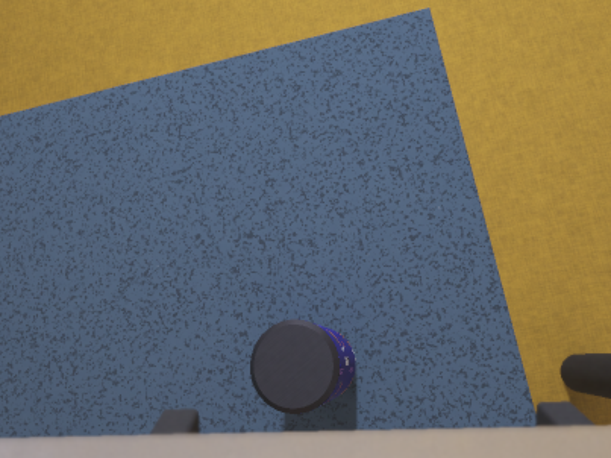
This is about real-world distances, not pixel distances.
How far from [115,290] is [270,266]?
0.540 ft

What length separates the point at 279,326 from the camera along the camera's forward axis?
0.383 m

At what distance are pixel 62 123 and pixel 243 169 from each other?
0.742 feet

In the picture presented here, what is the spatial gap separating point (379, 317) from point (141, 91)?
14.34 inches

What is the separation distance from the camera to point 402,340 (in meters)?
0.481

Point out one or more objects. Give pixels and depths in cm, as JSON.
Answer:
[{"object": "can", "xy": [300, 366], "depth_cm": 37.3}]

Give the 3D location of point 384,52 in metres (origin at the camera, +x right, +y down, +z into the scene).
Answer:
(0.083, -0.186, 0.553)

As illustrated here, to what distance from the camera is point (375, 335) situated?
48.7 cm

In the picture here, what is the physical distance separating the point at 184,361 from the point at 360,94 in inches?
12.69

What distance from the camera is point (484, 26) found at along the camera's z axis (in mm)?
1501

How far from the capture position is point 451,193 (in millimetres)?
504

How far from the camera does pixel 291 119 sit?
21.87 inches

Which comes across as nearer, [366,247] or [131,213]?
[366,247]

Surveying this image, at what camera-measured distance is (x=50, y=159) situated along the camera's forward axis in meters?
0.600

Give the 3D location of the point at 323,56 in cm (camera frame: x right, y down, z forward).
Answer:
(2.0, -18.5, 56.6)

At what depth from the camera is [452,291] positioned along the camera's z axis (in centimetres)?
48.3
